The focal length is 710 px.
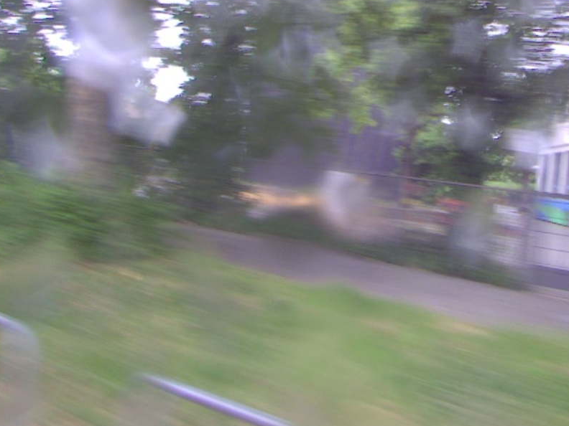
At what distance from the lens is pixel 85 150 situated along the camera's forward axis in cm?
902

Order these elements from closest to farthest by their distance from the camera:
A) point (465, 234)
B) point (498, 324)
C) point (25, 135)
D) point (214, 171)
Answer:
point (498, 324)
point (465, 234)
point (214, 171)
point (25, 135)

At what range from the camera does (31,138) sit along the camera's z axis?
17076 millimetres

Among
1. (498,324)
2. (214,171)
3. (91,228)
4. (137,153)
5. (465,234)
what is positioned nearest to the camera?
(498,324)

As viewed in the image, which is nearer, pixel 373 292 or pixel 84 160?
pixel 373 292

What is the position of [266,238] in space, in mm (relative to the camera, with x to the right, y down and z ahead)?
(-248, 405, 12125)

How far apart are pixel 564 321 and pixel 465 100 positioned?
3.71 meters

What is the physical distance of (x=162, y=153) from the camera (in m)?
13.9

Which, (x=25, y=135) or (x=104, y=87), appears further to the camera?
(x=25, y=135)

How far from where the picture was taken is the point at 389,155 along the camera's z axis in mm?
38701

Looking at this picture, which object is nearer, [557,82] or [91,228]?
[91,228]

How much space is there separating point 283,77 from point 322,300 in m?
8.06

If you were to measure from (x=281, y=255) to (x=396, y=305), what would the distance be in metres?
3.37

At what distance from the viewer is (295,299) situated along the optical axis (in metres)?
7.49

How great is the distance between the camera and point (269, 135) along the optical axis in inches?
476

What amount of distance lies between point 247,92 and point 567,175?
79.2ft

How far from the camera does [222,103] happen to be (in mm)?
12785

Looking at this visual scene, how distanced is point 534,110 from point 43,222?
6.48m

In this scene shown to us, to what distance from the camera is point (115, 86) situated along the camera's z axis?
913cm

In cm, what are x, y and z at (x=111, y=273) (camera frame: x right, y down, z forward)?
(-176, 61, 806)

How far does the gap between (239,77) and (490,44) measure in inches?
169

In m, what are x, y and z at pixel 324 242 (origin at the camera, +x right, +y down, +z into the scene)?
(0.66, 0.44, 11.29)

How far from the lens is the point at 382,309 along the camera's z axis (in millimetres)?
6768
